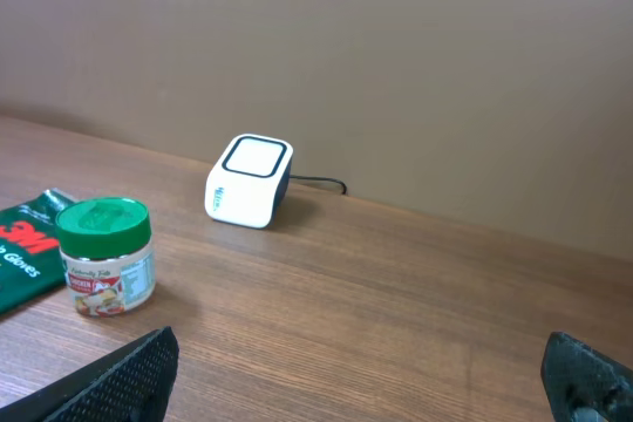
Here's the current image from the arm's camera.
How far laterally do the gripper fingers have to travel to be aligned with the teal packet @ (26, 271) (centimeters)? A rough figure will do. left by 30
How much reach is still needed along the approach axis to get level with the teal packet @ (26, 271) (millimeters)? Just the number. 206
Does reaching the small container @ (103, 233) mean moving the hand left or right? left
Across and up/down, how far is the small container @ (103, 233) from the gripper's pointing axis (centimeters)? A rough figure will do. left by 20, down by 7
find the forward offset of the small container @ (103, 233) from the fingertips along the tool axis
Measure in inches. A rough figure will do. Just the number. 7
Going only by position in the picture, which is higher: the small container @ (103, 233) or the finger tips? the small container @ (103, 233)
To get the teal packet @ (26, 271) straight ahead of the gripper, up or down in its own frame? down
